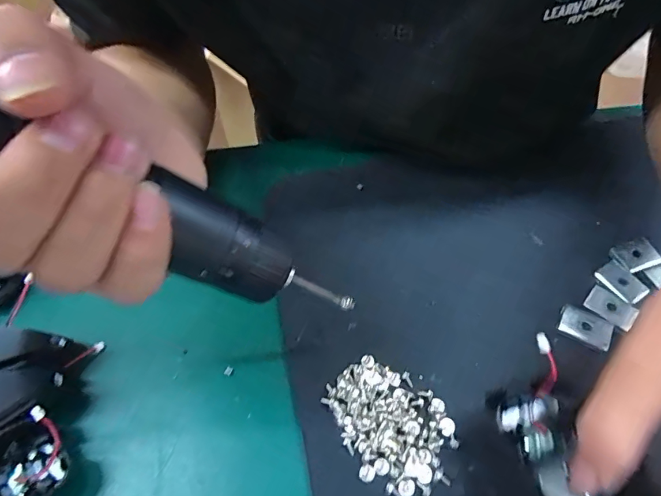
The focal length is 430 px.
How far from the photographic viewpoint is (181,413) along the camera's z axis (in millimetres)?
245

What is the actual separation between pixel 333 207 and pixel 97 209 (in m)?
0.22

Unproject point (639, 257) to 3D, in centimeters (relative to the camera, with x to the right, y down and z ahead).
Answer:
(20.4, 0.7, 28.5)

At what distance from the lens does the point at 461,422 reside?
9.17 inches

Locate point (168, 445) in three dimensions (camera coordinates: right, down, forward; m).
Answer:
(-0.088, 0.108, 0.236)

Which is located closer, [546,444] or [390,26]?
[546,444]

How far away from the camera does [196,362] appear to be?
0.26m

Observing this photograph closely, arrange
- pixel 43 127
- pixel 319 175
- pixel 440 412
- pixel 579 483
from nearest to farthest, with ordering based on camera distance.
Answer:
pixel 43 127, pixel 579 483, pixel 440 412, pixel 319 175

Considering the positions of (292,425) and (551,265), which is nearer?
(292,425)

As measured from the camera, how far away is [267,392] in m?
0.25

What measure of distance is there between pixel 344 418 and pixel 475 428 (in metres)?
0.07

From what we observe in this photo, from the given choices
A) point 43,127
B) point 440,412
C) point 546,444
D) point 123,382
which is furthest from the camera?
point 123,382

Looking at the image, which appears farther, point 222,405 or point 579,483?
point 222,405

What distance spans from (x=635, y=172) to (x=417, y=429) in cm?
27.1

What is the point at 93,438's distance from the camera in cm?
24.0

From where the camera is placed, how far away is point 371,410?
23.4cm

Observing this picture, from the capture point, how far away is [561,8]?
20.7 centimetres

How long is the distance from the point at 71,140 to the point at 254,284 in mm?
81

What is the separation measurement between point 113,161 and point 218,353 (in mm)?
163

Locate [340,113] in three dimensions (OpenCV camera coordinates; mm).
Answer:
(7, -94, 304)

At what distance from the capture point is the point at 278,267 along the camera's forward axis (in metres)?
0.18

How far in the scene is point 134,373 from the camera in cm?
26.0

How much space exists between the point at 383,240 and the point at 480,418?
0.441ft
